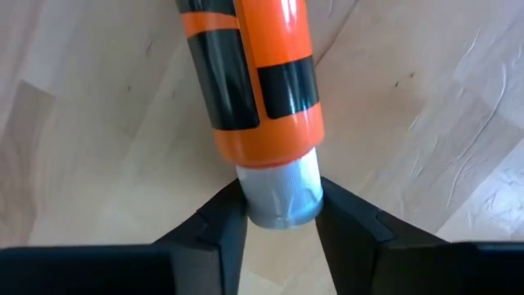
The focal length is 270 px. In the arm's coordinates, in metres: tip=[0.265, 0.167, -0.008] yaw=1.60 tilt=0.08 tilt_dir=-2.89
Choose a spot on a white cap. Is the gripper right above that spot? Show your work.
White cap: pixel (282, 188)
Going straight down, the gripper lands at: (286, 189)
Error right in the image ≈ -0.003 m
Error up in the image ≈ 0.013 m
Image right, in the arm's axes = (cos(yaw), sin(yaw)) = (cos(1.60), sin(1.60)) = (-0.029, 1.000)
Image up, in the arm's axes = (-sin(yaw), cos(yaw)) = (-1.000, -0.029)
Move = error right * image right + error up * image up = -0.003 * (-0.029, 1.000) + 0.013 * (-1.000, -0.029) = (-0.013, -0.003) m
Target = tip + move = (0.265, 0.167) + (-0.013, -0.003) = (0.252, 0.164) m
Distance to move = sqrt((-0.013)^2 + (-0.003)^2) = 0.013 m
Lined up (within 0.02 m)? 0.013 < 0.02, so yes
